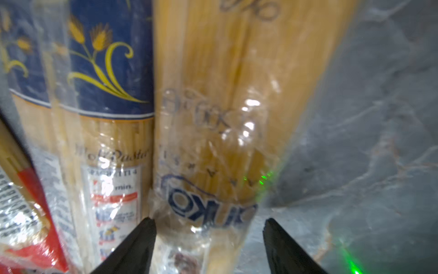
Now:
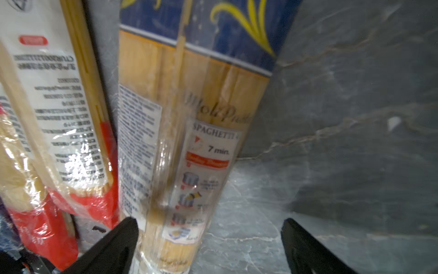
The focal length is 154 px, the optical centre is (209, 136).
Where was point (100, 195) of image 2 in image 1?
[38, 242]
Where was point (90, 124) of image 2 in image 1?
[5, 177]
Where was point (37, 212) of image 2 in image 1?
out of view
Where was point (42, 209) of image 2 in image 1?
out of view
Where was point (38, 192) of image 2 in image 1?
out of view
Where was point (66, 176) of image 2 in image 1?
out of view
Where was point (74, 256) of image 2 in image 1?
out of view
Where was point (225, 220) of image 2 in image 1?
hidden
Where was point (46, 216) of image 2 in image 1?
out of view
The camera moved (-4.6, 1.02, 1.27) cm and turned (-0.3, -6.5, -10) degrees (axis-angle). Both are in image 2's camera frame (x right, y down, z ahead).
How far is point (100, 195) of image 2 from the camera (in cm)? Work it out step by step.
Same point in image 1: (38, 242)
Lens distortion: small, but non-square pixels can throw off triangulation
Depth by eye ≈ 13.2 cm
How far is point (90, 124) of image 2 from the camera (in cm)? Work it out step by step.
Same point in image 1: (5, 177)
Lens distortion: small
Corrected for the turn = (5, 177) rotated by (0.3, 6.5, 10) degrees = (44, 141)
Disparity in x = 44 - 90 = -46 px
Pixels from centre = 44 - 209 = -165 px
Depth = (focal length × move right - pixels from centre × move ahead) / disparity = (154 × (-4.6) - (-165) × 1.27) / (-46) = (-708.4 - (-209.55)) / (-46) = -498.85 / (-46) = 10.8 cm
